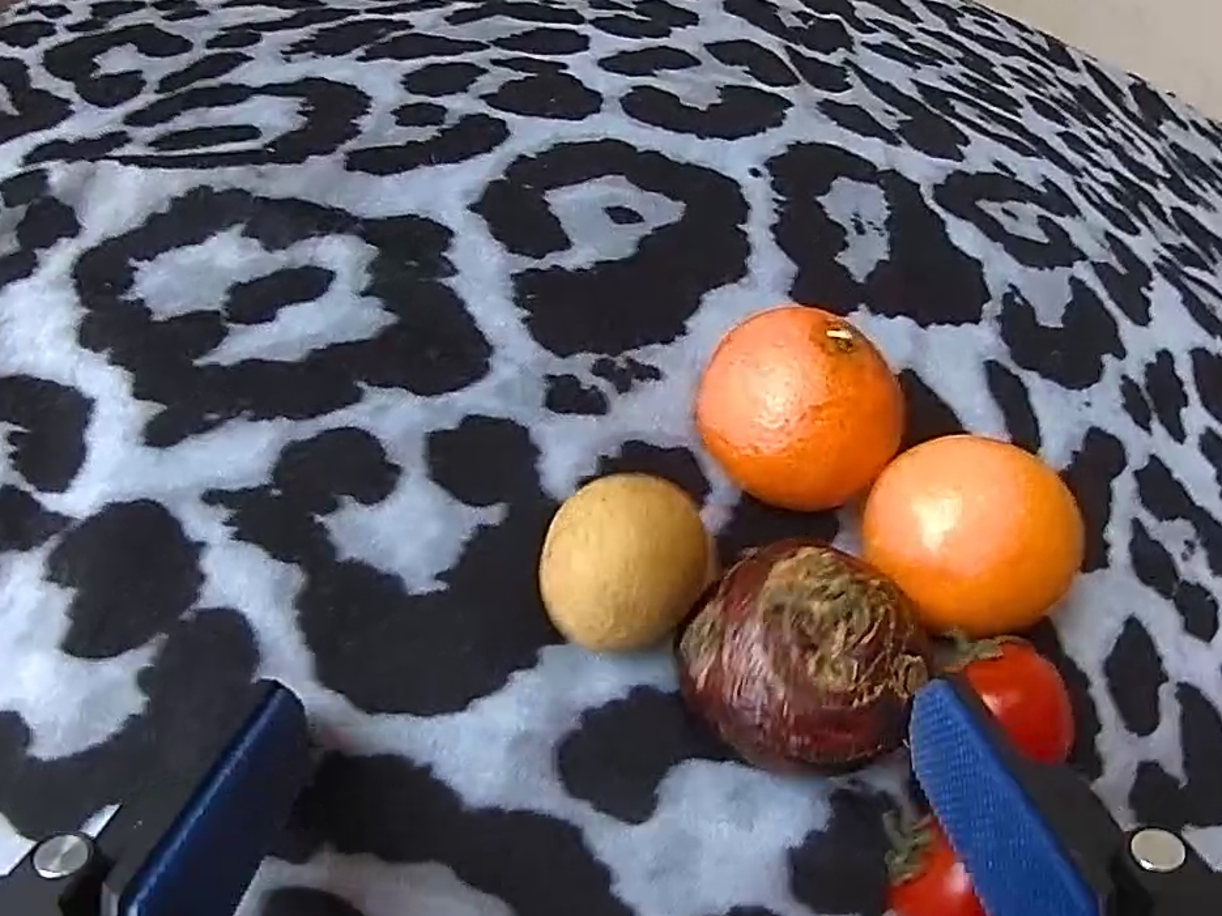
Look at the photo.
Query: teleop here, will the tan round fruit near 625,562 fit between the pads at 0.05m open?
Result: yes
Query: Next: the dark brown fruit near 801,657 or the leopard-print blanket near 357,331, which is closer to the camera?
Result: Pretty sure it's the dark brown fruit.
